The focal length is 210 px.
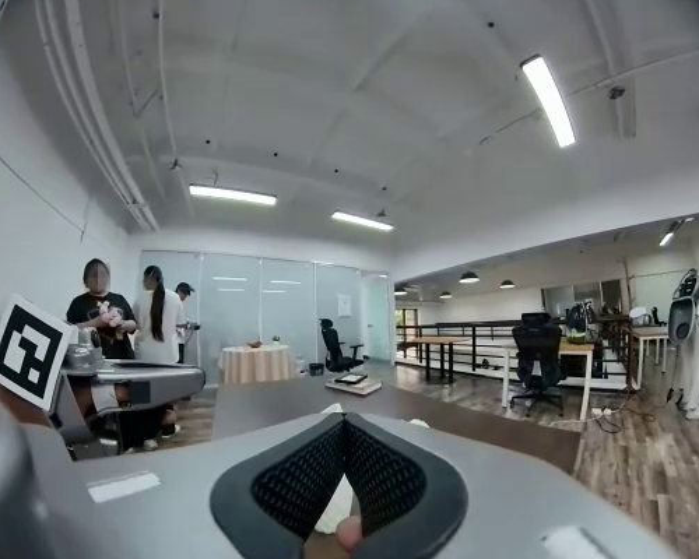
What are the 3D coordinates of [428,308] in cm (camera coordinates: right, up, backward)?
(241.0, -84.0, -618.8)

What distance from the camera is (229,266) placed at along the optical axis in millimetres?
3450

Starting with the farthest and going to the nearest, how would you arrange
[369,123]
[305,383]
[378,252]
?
[378,252] → [369,123] → [305,383]

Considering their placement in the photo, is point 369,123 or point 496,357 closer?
point 369,123

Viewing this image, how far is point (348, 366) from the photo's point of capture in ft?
10.083

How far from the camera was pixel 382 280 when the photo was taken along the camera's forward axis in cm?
531.9

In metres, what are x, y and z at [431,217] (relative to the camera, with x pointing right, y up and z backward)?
(1.756, 1.369, -4.412)

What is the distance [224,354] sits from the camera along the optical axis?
99.67 inches

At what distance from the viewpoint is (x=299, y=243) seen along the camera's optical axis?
4.224 meters

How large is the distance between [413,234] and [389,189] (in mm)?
1274

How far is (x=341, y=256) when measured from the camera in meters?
4.655

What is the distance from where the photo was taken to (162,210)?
9.861ft

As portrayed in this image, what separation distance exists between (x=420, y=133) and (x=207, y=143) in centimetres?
305.3

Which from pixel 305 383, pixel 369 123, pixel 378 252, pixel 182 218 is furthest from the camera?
pixel 378 252

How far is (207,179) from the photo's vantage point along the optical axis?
303.2 cm

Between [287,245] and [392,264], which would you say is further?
[392,264]

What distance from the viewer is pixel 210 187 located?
7.751ft

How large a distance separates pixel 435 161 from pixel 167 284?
487.2cm

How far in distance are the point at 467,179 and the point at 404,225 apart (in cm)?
182.3

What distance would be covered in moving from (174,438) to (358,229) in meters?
4.915

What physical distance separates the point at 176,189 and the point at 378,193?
12.134 ft

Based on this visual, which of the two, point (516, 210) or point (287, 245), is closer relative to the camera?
point (516, 210)

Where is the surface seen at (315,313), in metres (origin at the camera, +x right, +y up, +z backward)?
(-0.673, -0.667, -4.065)
